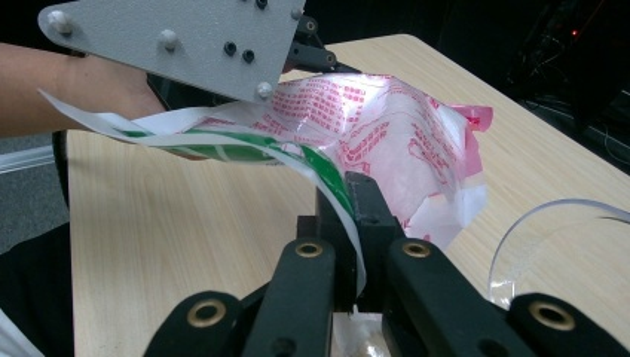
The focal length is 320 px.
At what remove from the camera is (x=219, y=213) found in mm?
314

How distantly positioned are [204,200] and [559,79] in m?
1.984

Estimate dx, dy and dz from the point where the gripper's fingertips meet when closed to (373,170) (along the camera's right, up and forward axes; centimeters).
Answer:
(1.4, 1.0, 1.4)

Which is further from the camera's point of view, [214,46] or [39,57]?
[39,57]

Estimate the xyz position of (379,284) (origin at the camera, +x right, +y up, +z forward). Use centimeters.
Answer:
(1.6, -2.6, 7.9)

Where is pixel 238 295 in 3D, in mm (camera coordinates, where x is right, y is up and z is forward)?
(-62, -95, 261)

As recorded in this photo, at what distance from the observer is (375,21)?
1.428 m

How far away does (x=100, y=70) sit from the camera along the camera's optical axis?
18.9 cm

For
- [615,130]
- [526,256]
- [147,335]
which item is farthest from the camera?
[615,130]

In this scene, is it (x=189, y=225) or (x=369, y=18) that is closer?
(x=189, y=225)

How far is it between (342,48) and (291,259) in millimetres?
567

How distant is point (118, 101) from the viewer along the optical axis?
189 mm

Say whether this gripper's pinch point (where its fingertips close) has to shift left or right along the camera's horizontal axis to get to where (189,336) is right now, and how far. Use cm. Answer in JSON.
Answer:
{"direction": "left", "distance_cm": 2.9}

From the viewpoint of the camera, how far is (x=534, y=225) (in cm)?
14.9

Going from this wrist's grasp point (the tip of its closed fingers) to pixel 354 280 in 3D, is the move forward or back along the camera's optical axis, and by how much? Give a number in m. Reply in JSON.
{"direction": "back", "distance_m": 0.034}

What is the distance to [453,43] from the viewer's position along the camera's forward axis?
148.0 centimetres

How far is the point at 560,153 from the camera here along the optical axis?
424mm

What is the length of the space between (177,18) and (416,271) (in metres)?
0.105

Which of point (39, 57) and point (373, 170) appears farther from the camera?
point (39, 57)

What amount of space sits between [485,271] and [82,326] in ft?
1.092

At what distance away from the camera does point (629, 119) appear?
1609 millimetres

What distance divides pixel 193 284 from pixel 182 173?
0.130 meters

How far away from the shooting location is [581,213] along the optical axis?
13.2cm

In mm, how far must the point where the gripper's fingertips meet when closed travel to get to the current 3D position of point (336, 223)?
33

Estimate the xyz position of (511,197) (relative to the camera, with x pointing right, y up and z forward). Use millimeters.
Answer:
(223, -21, 362)

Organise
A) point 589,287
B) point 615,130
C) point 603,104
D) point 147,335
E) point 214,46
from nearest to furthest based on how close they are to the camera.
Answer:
1. point 214,46
2. point 147,335
3. point 589,287
4. point 603,104
5. point 615,130
